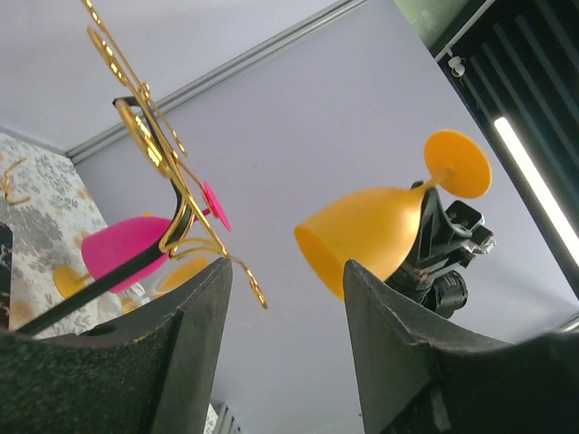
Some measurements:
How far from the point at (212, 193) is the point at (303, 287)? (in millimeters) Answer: My estimate is 502 mm.
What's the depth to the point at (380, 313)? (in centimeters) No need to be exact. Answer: Its depth is about 9 cm.
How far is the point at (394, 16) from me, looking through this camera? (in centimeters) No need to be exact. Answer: Around 94 cm.
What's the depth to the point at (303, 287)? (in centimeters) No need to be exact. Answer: Somewhere near 90 cm.
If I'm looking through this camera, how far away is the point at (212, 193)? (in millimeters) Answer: About 460 mm.
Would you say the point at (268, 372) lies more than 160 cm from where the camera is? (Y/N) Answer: N
